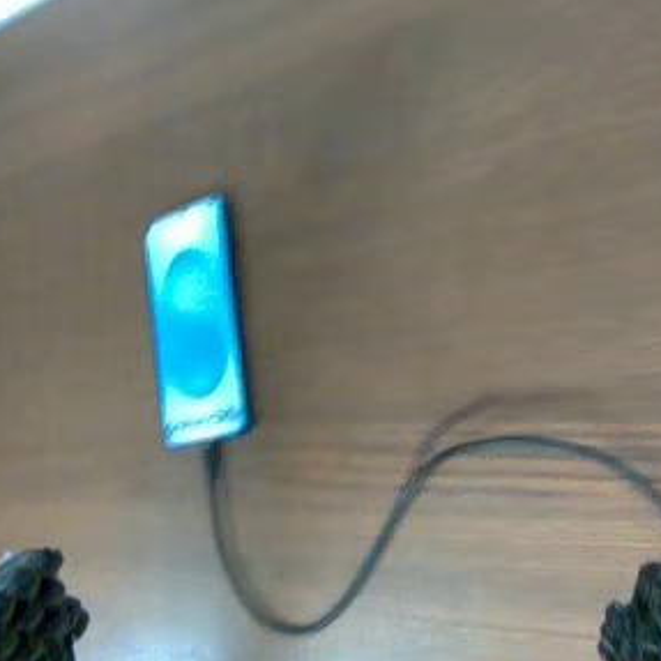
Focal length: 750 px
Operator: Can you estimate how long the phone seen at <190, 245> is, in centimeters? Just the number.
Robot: 16
